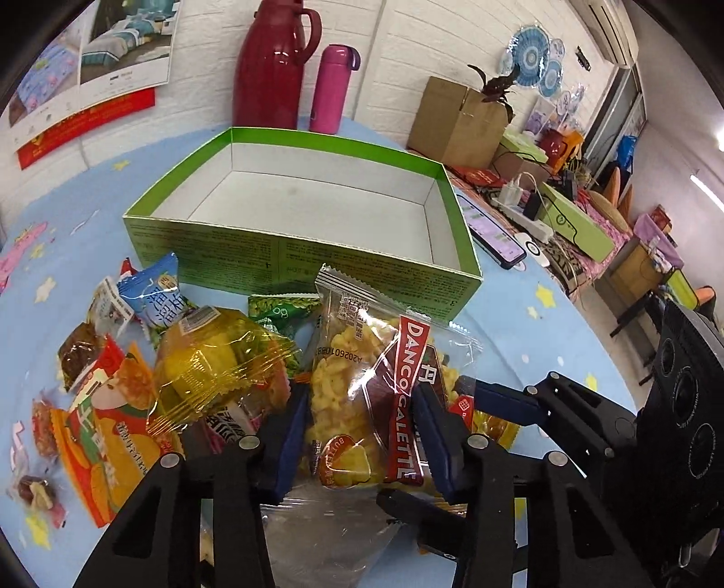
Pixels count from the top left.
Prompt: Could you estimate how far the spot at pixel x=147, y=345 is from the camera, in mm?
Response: 166

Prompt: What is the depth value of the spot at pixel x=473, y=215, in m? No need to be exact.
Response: 0.36

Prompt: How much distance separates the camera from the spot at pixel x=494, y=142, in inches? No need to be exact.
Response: 27

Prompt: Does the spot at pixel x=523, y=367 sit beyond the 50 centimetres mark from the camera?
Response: no

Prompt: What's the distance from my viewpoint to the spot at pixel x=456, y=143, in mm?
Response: 634

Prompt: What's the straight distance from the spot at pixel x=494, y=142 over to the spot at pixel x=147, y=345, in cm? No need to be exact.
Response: 97

